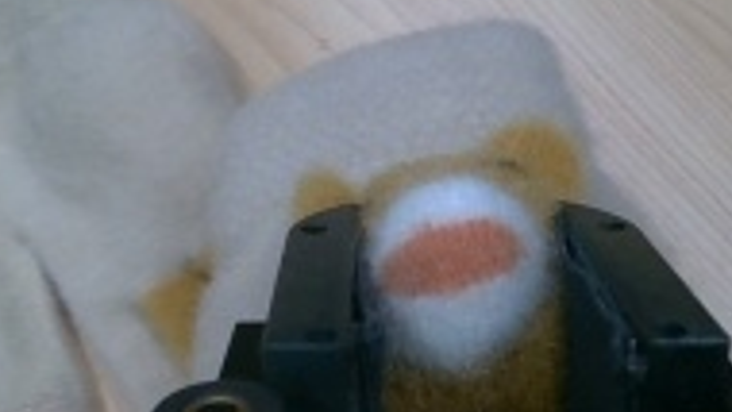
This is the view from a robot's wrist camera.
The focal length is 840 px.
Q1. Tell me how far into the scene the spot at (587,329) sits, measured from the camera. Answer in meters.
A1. 0.085 m.

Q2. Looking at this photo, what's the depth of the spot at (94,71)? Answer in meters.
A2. 0.231 m.

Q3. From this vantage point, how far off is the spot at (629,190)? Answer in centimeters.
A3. 24.3 cm.

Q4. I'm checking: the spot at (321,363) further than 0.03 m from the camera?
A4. Yes.

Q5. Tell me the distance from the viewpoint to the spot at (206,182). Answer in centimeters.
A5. 22.3 cm.

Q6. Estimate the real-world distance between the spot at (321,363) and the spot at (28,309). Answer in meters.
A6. 0.178 m.

